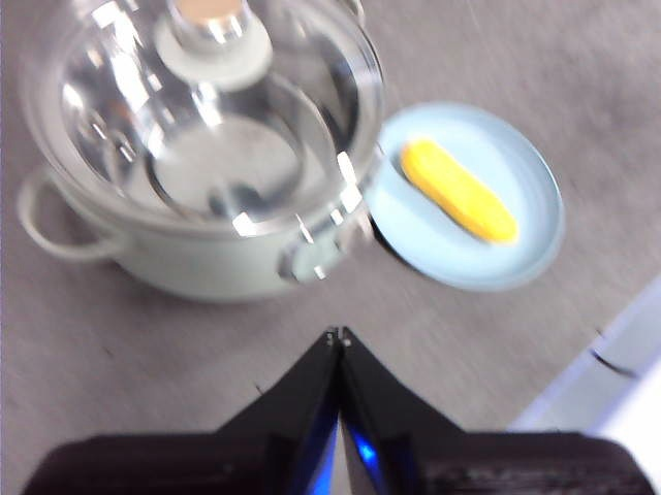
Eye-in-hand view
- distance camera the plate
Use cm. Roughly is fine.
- 46 cm
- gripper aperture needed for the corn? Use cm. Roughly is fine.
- 4 cm
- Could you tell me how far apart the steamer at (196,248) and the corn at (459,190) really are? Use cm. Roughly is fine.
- 27 cm
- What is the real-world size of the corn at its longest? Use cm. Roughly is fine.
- 14 cm
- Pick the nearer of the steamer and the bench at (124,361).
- the steamer
